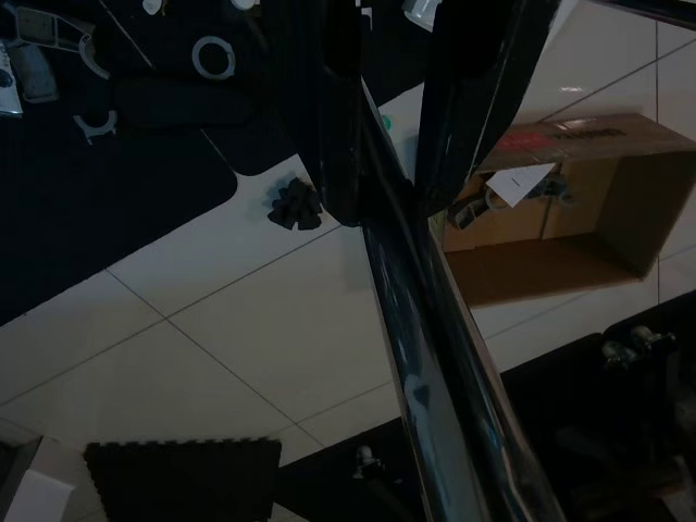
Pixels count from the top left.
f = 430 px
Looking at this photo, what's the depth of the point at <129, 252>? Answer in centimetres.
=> around 74.8 centimetres
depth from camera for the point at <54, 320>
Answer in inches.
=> around 31.9 inches
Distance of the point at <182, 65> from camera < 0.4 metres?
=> no
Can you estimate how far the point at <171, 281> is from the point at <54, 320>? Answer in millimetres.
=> around 237 millimetres
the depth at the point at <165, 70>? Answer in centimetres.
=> around 58.1 centimetres
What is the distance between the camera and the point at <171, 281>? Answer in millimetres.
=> around 800 millimetres
